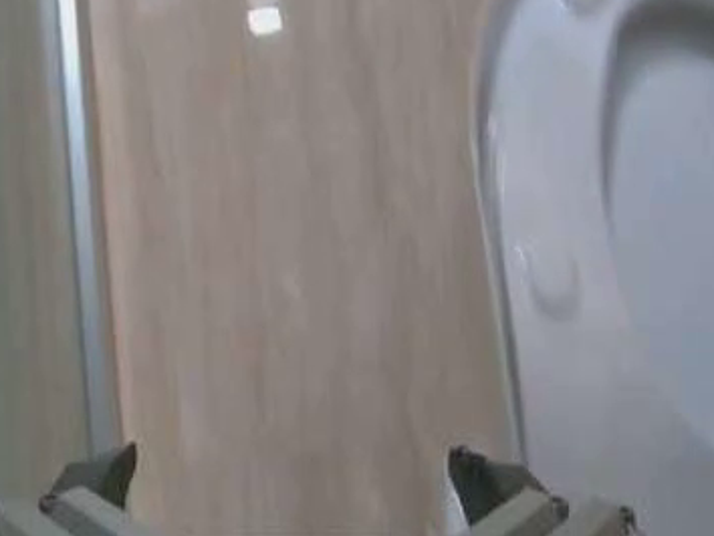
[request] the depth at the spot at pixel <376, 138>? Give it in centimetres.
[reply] 81.3 centimetres
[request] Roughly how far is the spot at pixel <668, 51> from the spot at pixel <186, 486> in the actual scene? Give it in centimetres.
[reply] 58.4 centimetres
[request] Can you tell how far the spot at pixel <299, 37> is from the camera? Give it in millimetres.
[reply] 829 millimetres
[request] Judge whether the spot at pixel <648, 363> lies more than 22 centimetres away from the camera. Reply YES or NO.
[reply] YES
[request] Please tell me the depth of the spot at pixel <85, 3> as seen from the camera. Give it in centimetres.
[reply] 80.5 centimetres
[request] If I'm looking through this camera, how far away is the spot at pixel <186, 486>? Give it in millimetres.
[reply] 734 millimetres
